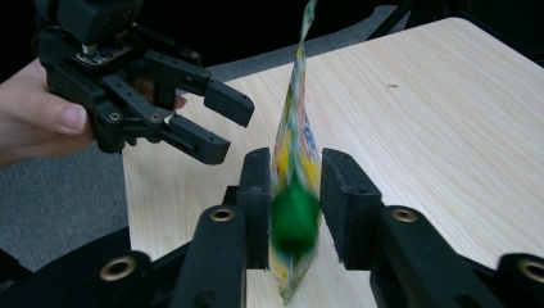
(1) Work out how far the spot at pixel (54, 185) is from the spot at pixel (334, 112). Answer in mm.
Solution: 1131 mm
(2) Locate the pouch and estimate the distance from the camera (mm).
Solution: (295, 137), 102 mm
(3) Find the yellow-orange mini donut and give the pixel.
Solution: I don't see the yellow-orange mini donut anywhere in the frame.
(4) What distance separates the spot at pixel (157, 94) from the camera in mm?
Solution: 226 mm
